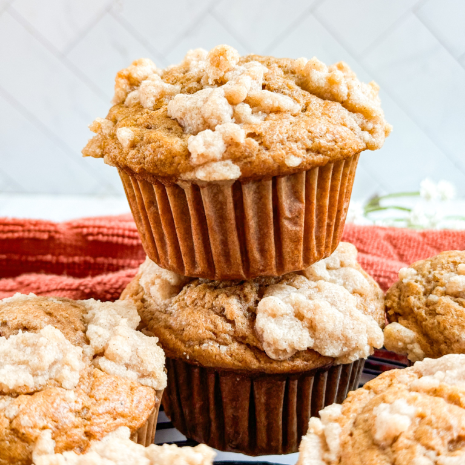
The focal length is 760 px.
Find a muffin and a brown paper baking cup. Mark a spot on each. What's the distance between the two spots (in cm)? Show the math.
Muffin: pixel (237, 158), depth ~ 18.6 cm
Brown paper baking cup: pixel (243, 221), depth ~ 20.2 cm
Gap in the image plane ~ 1.5 cm
Depth gap = 20.2 - 18.6 = 1.6 cm
Total distance = sqrt(gap in the image plane**2 + depth gap**2) = sqrt(1.5**2 + 1.6**2) = 2.2 cm
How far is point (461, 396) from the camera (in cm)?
16.7
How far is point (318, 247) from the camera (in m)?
0.214
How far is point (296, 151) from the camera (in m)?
0.188
